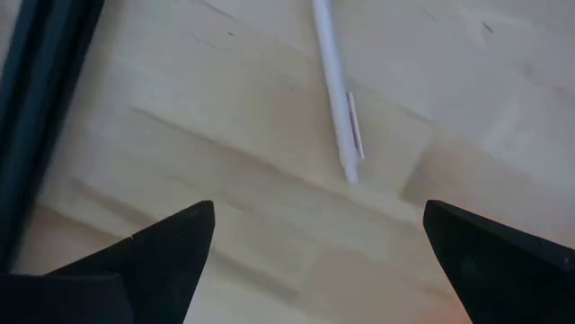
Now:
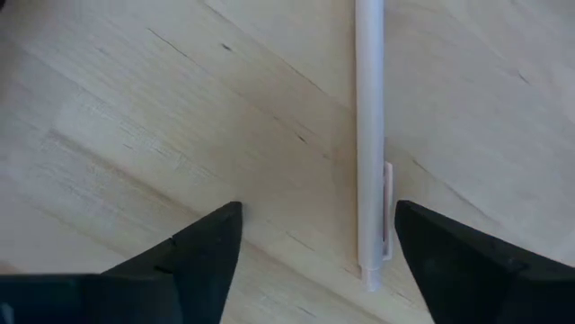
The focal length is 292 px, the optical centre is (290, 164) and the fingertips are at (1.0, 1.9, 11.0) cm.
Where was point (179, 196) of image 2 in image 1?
[217, 138]
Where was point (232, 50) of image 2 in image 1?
[235, 35]
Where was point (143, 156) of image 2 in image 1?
[190, 115]
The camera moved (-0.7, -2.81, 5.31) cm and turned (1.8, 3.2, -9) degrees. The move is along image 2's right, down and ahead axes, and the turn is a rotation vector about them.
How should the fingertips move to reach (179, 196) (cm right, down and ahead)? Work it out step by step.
Match in image 1: (217, 138)
Lens distortion: small
Corrected for the turn = (217, 138) rotated by (-1.8, -3.2, 9) degrees = (204, 134)
Disparity in y = 134 - 196 = -62 px
Pixels from centre = 134 - 164 = -30 px
Depth = (focal length · move down - pixels from centre · move ahead) / disparity = (292 · (-2.81) - (-30) · 5.31) / (-62) = (-820.52 - (-159.3)) / (-62) = -661.22 / (-62) = 10.7 cm
Right of the camera = (x - centre x) · depth / focal length = (179 - 290) · 10.7 / 292 = -4.1 cm
Down from the camera = (y - centre y) · depth / focal length = (196 - 164) · 10.7 / 292 = 1.2 cm
From the fingertips = (right, down, depth) - fingertips = (-4.1, 1.2, 10.7) - (1.0, 1.9, 11.0) = (-5.1, -0.7, -0.3) cm
If I closed now, would that point be between the fingertips? no
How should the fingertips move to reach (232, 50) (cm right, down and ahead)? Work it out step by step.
Match in image 1: (235, 35)
Lens distortion: small
Corrected for the turn = (235, 35) rotated by (-1.8, -3.2, 9) degrees = (239, 36)
Disparity in y = 36 - 50 = -14 px
Pixels from centre = 36 - 164 = -128 px
Depth = (focal length · move down - pixels from centre · move ahead) / disparity = (292 · (-2.81) - (-128) · 5.31) / (-14) = (-820.52 - (-679.68)) / (-14) = -140.84 / (-14) = 10.1 cm
Right of the camera = (x - centre x) · depth / focal length = (232 - 290) · 10.1 / 292 = -2.0 cm
Down from the camera = (y - centre y) · depth / focal length = (50 - 164) · 10.1 / 292 = -3.9 cm
From the fingertips = (right, down, depth) - fingertips = (-2.0, -3.9, 10.1) - (1.0, 1.9, 11.0) = (-3.0, -5.8, -0.9) cm
If I closed now, would that point be between the fingertips? no
